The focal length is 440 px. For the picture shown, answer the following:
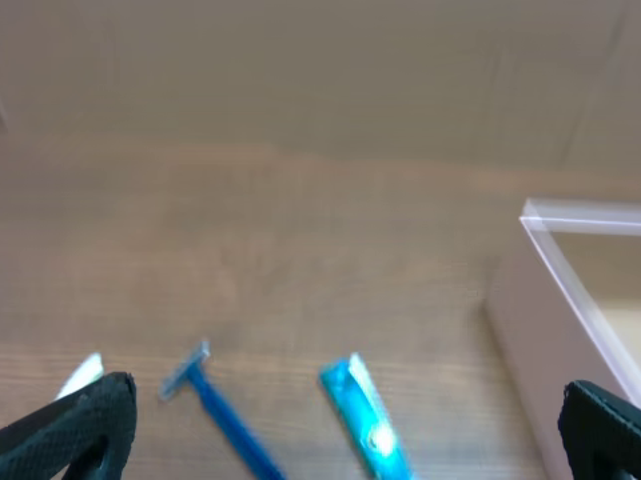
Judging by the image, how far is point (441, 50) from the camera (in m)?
0.55

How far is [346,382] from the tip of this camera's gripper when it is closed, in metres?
0.23

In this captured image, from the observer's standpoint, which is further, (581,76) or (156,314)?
(581,76)

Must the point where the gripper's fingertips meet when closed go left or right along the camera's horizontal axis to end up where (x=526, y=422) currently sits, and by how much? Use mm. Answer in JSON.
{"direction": "right", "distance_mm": 143}

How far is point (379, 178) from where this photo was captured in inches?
22.82

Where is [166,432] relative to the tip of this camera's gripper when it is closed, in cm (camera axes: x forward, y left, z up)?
(19.5, 10.6, -9.2)

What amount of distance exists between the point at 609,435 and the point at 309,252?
14.87 inches

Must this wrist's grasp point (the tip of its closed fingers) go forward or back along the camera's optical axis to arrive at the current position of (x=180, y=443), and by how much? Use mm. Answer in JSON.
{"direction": "forward", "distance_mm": 189}

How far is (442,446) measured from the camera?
286mm

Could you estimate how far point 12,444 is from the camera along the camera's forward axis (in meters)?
0.07

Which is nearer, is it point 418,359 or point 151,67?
point 418,359

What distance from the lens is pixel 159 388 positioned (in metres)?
0.32

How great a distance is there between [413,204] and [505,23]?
0.839 feet

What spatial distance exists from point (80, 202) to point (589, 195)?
643mm

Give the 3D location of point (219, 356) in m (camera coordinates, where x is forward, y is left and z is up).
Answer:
(0.340, 0.077, -0.090)

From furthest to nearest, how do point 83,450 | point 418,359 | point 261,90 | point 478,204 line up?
point 261,90 > point 478,204 > point 418,359 > point 83,450

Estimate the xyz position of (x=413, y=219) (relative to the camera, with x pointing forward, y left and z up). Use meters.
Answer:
(0.506, -0.110, 0.024)

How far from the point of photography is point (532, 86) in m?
0.57

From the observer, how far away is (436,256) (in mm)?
452

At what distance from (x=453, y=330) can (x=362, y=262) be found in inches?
4.51

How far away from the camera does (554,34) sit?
529 mm

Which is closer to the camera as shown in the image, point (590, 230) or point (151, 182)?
point (590, 230)

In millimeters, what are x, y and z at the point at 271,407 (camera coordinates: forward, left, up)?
(307, 34, -118)

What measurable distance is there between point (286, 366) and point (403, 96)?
1.343 ft

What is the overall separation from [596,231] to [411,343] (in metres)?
0.18

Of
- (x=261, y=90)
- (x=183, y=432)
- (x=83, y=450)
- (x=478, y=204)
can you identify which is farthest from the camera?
(x=261, y=90)

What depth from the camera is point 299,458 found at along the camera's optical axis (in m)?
0.28
